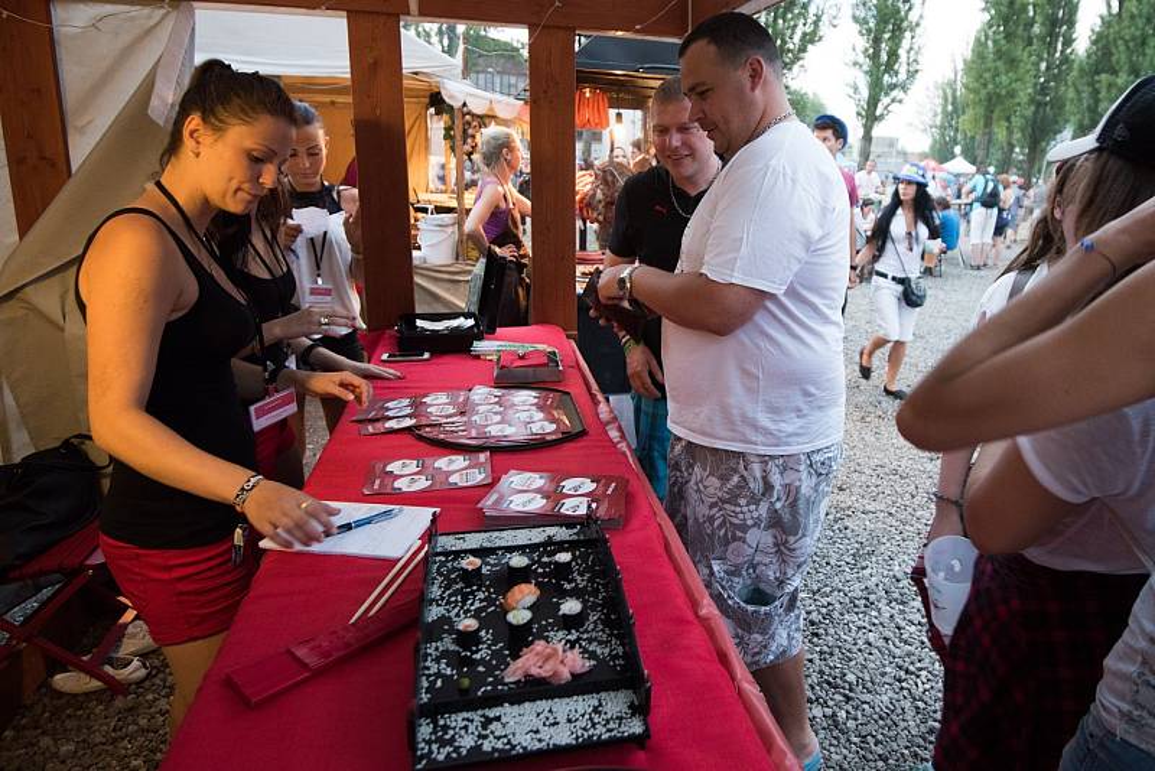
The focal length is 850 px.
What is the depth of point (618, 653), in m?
0.837
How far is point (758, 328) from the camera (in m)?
1.342
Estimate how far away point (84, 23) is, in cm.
211.0
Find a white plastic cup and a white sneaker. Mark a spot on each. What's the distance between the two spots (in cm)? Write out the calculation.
White plastic cup: pixel (949, 579), depth ≈ 125.6 cm
White sneaker: pixel (91, 683), depth ≈ 180.4 cm
Difference across the image ≈ 161.8 cm
Depth difference = 180.4 − 125.6 = 54.8 cm
Total distance = √(difference across the image² + depth difference²) = √(161.8² + 54.8²) = 170.8 cm
